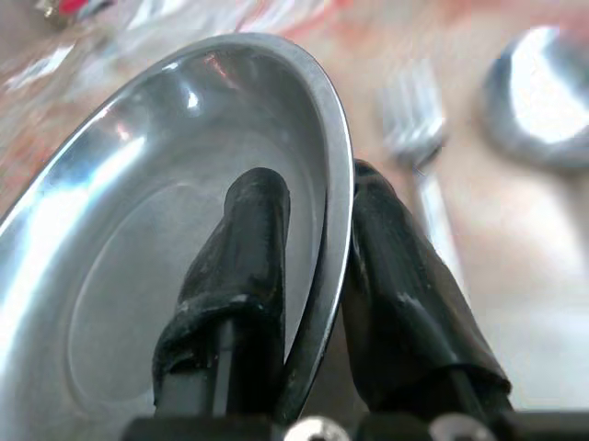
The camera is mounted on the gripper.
Find the depth of the point at [120, 330]. 15 centimeters.
Find the depth of the point at [99, 414]. 13 centimeters.
Find the depth of the point at [165, 268]. 15 centimeters.
Find the depth of the point at [558, 311]. 9 centimeters.
